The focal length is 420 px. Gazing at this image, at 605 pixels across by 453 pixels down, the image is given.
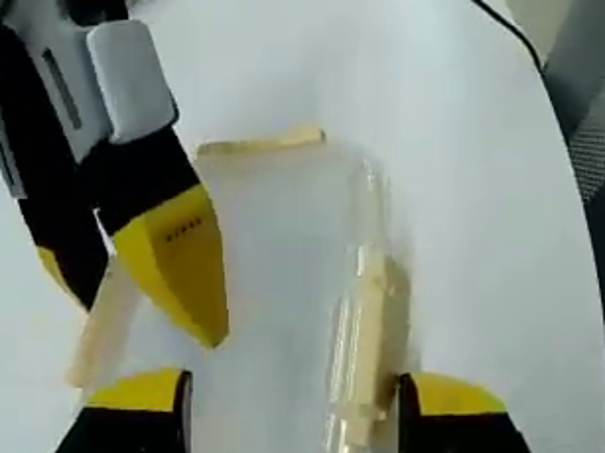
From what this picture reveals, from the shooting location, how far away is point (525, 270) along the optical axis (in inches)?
7.21

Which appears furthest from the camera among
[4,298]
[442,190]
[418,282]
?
[4,298]

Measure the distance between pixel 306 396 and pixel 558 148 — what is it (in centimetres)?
19.4

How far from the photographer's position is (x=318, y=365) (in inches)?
7.59

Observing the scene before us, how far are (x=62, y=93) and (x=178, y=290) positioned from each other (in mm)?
67

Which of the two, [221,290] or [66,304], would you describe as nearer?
[221,290]

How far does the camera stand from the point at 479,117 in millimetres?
240

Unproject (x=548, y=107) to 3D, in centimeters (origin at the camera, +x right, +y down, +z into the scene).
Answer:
(15.9, -7.2, 22.7)

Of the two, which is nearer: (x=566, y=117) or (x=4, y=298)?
(x=566, y=117)

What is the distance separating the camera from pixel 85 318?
0.827ft

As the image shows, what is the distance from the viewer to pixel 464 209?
0.695 ft

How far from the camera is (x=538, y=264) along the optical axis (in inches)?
7.16

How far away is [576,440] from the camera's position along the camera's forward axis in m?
0.133

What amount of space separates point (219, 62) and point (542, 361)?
0.359 m

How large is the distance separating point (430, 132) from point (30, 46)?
0.220 m

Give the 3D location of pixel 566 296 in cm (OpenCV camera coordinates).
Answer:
(12.5, 3.6, 16.8)

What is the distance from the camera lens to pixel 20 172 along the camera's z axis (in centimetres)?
13.9
